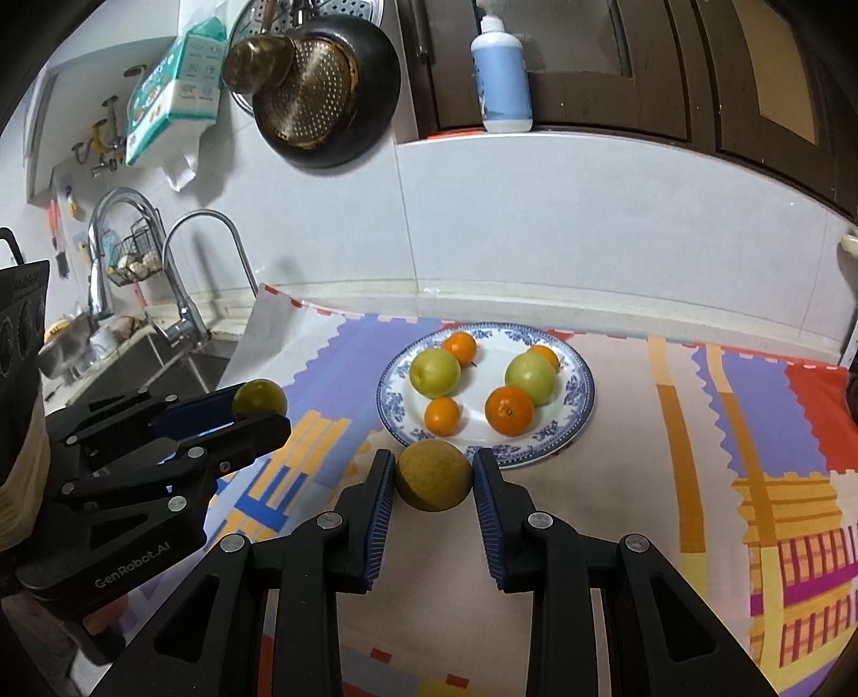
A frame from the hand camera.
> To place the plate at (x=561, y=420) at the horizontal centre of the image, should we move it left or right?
left
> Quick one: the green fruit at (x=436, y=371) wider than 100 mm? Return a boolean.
false
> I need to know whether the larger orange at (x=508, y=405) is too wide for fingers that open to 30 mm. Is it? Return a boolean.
true
